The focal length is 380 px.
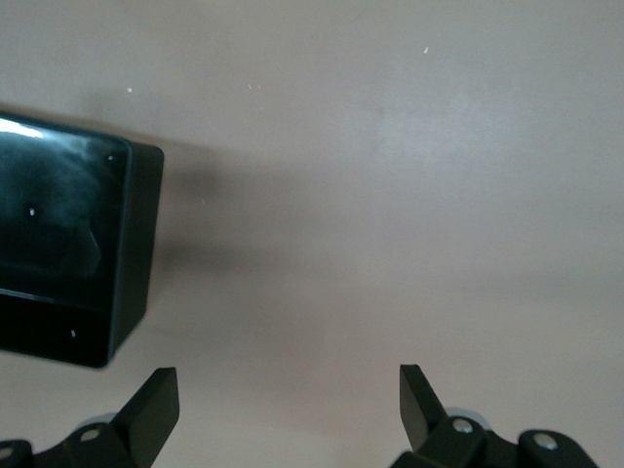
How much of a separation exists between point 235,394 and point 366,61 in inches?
17.36

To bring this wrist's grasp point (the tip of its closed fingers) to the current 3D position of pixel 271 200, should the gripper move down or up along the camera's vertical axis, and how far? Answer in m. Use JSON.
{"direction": "up", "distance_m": 0.101}

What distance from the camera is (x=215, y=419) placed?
1.665ft

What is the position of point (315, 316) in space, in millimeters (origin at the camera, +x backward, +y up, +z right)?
(-474, -101, 1)

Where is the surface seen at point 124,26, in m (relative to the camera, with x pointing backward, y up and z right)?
(-0.408, 0.228, -0.208)

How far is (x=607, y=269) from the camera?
0.453 m

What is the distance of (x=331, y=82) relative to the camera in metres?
0.416

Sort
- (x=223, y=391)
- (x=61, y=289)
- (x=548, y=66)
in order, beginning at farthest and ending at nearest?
(x=223, y=391)
(x=61, y=289)
(x=548, y=66)

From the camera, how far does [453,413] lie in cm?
49.8

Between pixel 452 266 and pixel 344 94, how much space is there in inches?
9.44

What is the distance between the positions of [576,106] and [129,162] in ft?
1.551

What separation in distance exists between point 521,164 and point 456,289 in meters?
0.163

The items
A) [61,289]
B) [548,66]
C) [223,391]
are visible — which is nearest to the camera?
[548,66]

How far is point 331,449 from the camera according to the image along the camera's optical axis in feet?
1.685

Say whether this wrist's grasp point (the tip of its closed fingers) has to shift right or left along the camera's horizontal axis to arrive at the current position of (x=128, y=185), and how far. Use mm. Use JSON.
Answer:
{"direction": "left", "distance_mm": 161}

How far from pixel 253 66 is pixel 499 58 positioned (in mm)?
268

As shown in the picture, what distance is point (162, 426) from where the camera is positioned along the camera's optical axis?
0.441 feet

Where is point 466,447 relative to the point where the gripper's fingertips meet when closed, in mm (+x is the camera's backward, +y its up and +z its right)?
(69, 6, 50)

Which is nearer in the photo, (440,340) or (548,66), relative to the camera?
(548,66)

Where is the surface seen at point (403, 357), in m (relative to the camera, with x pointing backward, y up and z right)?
(-0.483, -0.156, 0.114)

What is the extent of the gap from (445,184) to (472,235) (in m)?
0.070

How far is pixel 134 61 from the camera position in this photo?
415mm

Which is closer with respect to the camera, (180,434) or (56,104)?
(56,104)

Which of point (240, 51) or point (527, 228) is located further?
point (527, 228)

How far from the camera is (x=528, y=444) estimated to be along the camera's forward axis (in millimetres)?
95

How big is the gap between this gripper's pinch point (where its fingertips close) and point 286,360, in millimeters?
340

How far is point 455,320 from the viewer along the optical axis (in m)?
0.471
